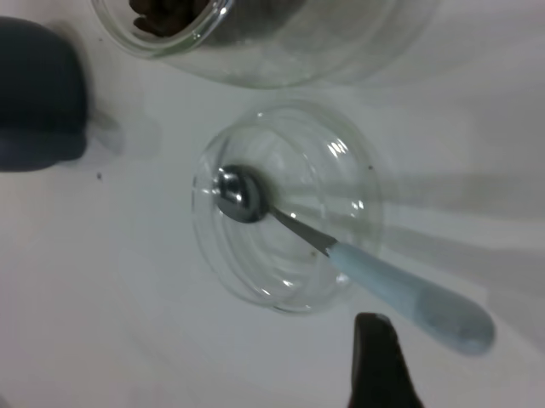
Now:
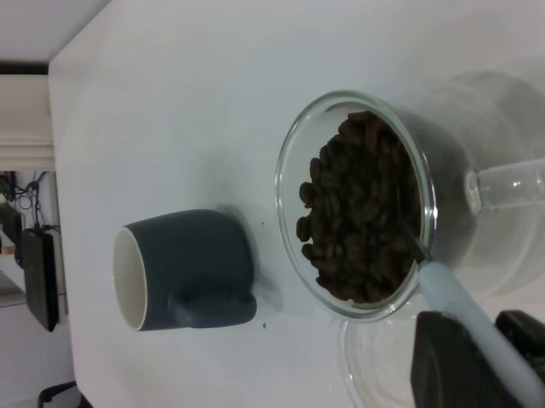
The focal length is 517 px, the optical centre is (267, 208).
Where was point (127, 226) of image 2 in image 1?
out of view
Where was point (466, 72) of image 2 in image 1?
out of view
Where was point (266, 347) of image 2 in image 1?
[101, 202]
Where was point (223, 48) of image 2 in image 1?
out of view
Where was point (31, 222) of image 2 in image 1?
out of view
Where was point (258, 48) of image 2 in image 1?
out of view
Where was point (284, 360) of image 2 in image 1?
[122, 215]
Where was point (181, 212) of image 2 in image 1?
out of view
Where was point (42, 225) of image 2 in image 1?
out of view
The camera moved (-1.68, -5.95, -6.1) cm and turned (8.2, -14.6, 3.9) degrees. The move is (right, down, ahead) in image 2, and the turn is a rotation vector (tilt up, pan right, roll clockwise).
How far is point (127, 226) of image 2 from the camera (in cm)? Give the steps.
In image 1: out of view, so can't triangulate
Estimated depth: about 38.0 cm
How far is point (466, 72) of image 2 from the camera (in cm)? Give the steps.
In image 1: out of view, so can't triangulate
Estimated depth: about 23.6 cm
